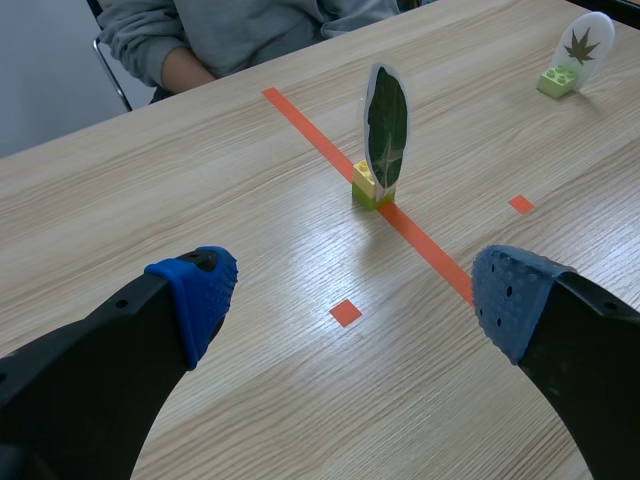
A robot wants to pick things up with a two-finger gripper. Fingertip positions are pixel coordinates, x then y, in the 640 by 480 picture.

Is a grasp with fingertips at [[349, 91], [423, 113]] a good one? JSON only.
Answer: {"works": true}

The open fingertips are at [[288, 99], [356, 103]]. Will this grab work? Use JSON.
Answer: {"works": false, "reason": "misses"}

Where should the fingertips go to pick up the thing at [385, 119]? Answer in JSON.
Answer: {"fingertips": [[351, 101], [421, 104]]}

